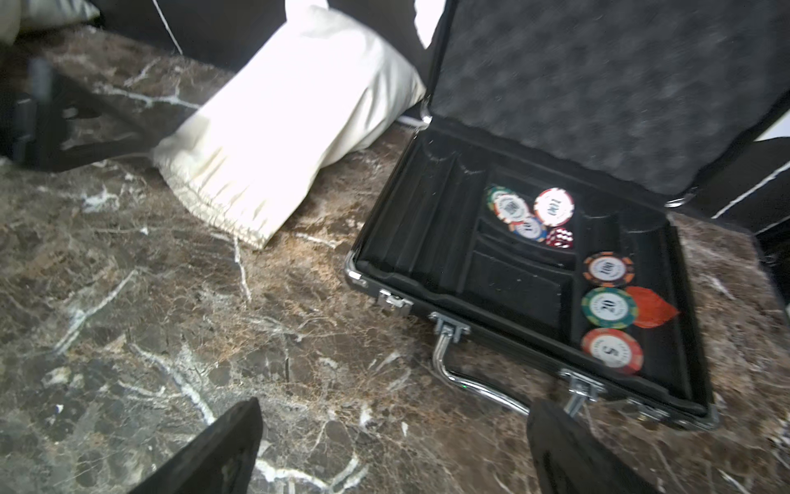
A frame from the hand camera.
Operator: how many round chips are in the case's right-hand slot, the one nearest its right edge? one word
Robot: Three
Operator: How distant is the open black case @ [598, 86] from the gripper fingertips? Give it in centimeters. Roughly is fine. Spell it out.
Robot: thirty-three centimetres
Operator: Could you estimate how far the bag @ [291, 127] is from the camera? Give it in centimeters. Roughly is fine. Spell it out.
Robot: twenty-eight centimetres
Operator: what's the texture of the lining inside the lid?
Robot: The lid lining is dark and bumpy, like egg-crate foam.
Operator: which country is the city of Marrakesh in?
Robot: Morocco
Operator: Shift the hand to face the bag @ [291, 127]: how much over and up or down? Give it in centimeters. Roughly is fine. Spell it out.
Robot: left ten centimetres; up seven centimetres
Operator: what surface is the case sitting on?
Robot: It's on a brown marble-look surface with pale veins.
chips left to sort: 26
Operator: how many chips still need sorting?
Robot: 26 chips
